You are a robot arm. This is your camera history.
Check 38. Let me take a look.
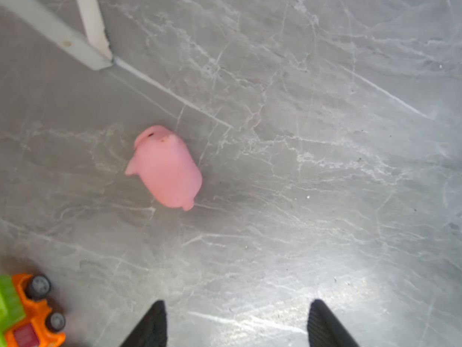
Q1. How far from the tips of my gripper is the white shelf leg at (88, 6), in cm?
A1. 18.2

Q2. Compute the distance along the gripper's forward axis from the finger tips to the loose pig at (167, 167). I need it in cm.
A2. 6.0

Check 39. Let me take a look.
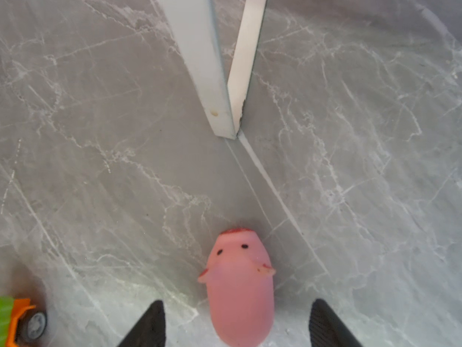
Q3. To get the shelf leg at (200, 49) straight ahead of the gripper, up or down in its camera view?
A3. up

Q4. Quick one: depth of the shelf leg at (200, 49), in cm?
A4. 6.3

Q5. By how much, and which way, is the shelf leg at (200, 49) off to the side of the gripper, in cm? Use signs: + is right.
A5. -0.9

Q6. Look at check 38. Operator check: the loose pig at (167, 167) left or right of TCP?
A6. left

